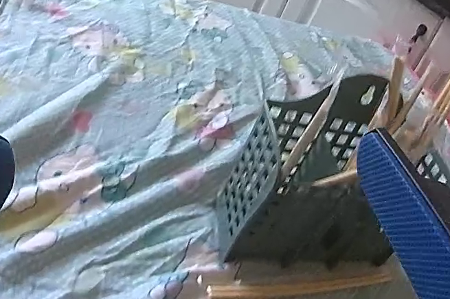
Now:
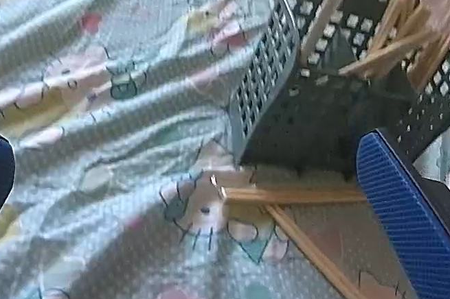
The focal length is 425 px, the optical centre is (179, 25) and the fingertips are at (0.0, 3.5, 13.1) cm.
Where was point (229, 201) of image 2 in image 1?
out of view
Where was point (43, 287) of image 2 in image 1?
out of view
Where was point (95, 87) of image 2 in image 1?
[87, 190]
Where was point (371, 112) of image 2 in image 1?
[352, 211]
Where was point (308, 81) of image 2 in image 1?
[289, 194]
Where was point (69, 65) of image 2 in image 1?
[61, 166]
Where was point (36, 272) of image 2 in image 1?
out of view
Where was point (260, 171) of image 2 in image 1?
[245, 267]
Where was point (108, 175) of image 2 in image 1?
[100, 277]
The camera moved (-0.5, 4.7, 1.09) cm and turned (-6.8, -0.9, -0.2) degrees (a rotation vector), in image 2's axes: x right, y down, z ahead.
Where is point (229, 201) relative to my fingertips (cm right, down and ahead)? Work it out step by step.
Match in image 1: out of view, so can't triangulate
Depth ~ 28.1 cm
Right of the camera ~ 3.5 cm
Down from the camera ~ 12.5 cm
From the fingertips = (right, down, depth) - fingertips = (3.5, 12.5, 28.1) - (0.0, 3.5, 13.1) = (3.5, 9.0, 15.0) cm
Would closing now pinch that exact spot? no
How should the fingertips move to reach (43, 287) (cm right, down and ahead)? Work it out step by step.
Match in image 1: out of view, so can't triangulate
Depth ~ 19.1 cm
Right of the camera ~ -7.4 cm
Down from the camera ~ 14.4 cm
From the fingertips = (right, down, depth) - fingertips = (-7.4, 14.4, 19.1) - (0.0, 3.5, 13.1) = (-7.4, 10.9, 6.0) cm
Would closing now pinch that exact spot? no
